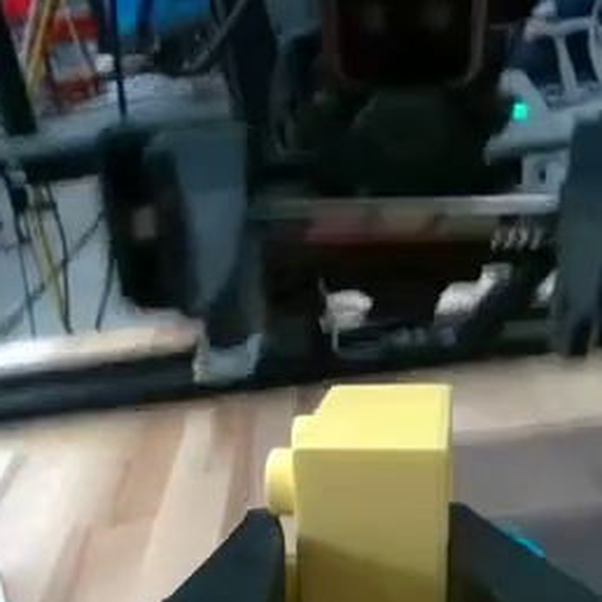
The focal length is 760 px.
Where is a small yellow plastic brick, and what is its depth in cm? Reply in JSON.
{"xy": [360, 477], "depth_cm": 9.2}
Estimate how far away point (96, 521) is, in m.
0.484
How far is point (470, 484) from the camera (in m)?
0.402
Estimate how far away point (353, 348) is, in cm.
60.2
